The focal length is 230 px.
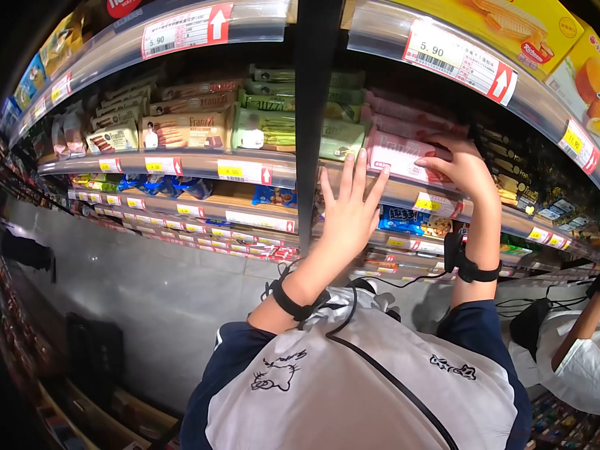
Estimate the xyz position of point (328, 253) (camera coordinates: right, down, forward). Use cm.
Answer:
(4.0, 4.0, 32.5)

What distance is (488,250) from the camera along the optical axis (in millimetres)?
245

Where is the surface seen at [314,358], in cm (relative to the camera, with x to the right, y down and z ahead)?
(1.2, 14.0, 21.5)

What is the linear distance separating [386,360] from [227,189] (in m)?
0.54

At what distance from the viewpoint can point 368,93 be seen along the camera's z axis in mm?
322

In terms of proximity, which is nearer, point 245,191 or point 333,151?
point 333,151

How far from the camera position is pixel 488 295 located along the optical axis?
263 mm

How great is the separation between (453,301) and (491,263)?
10.3cm

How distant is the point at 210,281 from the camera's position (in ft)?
4.48

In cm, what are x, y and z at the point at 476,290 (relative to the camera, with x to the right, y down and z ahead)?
(27.0, 10.0, 26.9)

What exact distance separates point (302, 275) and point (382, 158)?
20.8cm

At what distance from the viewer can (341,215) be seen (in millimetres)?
325

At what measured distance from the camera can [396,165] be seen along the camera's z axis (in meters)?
0.31

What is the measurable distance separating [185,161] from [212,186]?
0.21m

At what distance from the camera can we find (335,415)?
14.2cm

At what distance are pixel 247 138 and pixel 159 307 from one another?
1687 millimetres

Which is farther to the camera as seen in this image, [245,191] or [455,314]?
[245,191]

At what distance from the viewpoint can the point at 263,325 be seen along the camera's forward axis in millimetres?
330

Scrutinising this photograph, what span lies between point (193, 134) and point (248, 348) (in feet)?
1.08

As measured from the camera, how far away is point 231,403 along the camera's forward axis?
0.15 meters
